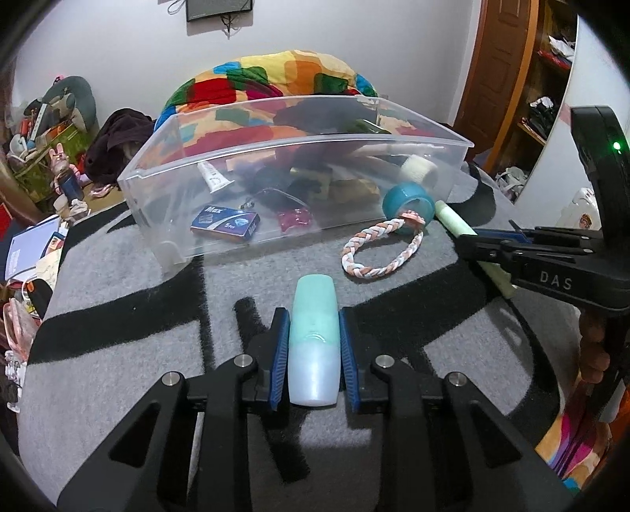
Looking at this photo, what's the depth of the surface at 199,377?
about 0.068 m
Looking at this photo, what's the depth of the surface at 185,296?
about 0.134 m
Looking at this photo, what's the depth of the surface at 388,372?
about 0.069 m
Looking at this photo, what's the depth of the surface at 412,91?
about 1.654 m
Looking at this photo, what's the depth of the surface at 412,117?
about 0.216 m
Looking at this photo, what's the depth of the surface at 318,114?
about 0.253 m
